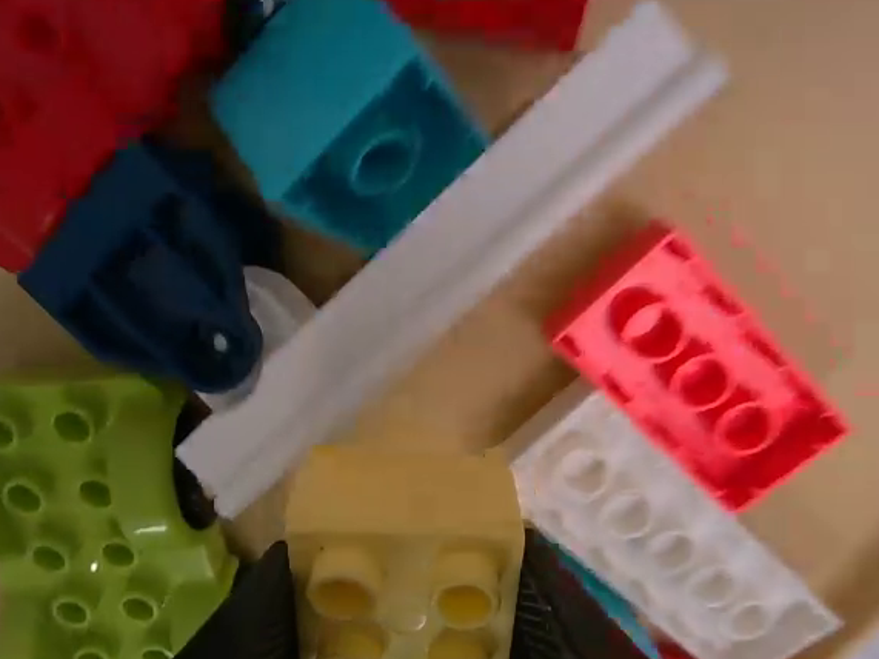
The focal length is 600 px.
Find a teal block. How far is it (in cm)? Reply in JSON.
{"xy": [357, 131], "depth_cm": 9.4}
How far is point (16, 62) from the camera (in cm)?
8.9
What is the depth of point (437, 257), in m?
0.093
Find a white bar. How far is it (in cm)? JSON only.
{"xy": [464, 254], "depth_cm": 9.3}
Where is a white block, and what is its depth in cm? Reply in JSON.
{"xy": [664, 533], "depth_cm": 13.7}
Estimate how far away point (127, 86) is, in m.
0.091
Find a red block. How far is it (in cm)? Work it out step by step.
Location: (695, 370)
Edge pixels: (639, 424), (757, 320)
Size in the image = sqrt((757 - 639)^2 + (424 - 320)^2) = 157 px
True size ≈ 3.1 cm
Distance = focal length * true size / size in the image = 600 * 3.1 / 157 = 11.8 cm
